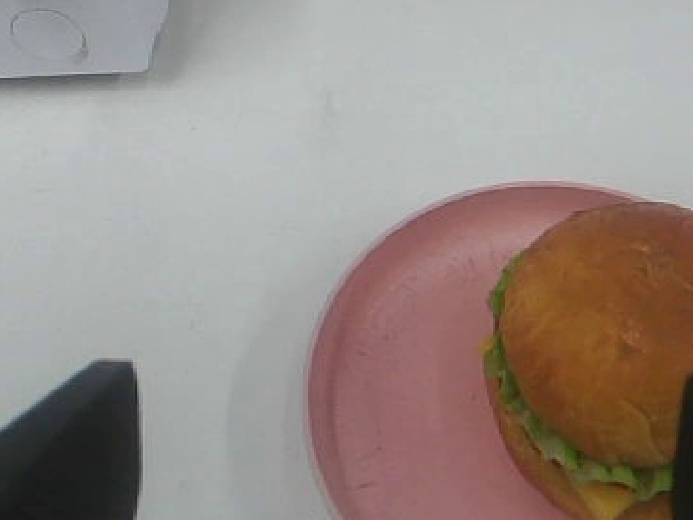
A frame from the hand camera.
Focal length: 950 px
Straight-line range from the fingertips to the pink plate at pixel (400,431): 0.285 metres.
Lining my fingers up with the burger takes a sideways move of 0.072 metres to the right.
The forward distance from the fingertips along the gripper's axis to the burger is 0.172 metres.
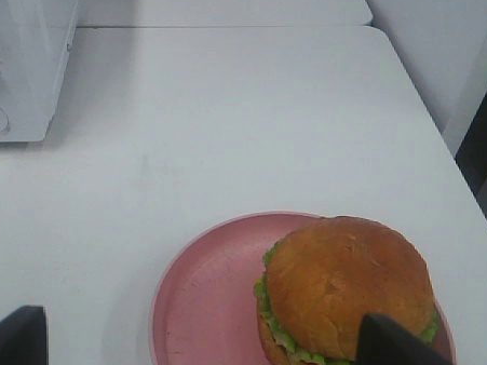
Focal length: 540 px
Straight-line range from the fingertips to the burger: 0.207 metres.
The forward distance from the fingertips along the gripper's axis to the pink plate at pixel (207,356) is 0.216 metres.
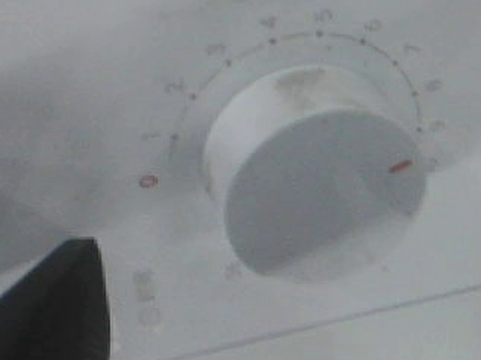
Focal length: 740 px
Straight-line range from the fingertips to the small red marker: 0.028 metres.
